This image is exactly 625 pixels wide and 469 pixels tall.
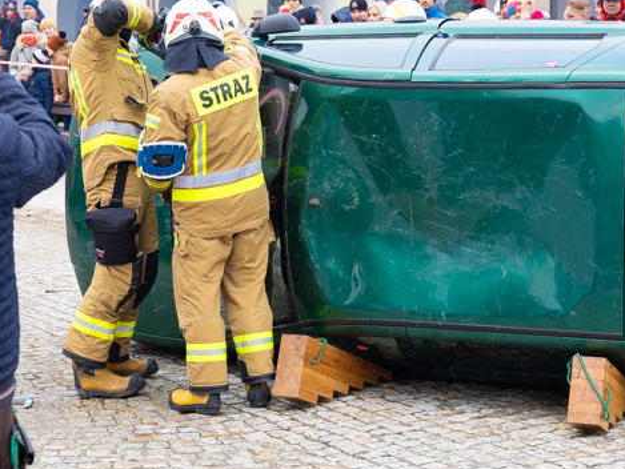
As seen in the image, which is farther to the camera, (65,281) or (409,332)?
(65,281)

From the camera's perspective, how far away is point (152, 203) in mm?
6522

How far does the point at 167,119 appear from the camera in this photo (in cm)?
589

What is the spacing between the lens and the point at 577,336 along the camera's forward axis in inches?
225

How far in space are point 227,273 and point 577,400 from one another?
1675mm

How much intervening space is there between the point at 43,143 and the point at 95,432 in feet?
9.42

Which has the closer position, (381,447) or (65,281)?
(381,447)

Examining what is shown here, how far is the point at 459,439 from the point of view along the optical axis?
5.60 meters

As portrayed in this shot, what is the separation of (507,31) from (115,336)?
2.36m

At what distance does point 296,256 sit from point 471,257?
34.3 inches

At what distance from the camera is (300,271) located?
6.32 m

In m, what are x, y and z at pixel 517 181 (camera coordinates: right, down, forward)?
(0.87, -0.22, 5.78)

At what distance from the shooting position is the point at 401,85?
5.97 m

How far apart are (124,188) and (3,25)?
14.8m

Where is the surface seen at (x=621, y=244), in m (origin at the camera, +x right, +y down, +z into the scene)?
(1.26, 0.04, 5.59)

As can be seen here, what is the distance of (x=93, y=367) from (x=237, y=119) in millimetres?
1415

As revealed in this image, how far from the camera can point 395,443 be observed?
5569 mm

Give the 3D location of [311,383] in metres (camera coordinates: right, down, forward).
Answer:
(-0.01, 0.67, 6.13)

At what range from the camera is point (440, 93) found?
589 centimetres

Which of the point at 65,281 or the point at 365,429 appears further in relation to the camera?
the point at 65,281

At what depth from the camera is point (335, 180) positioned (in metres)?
6.17
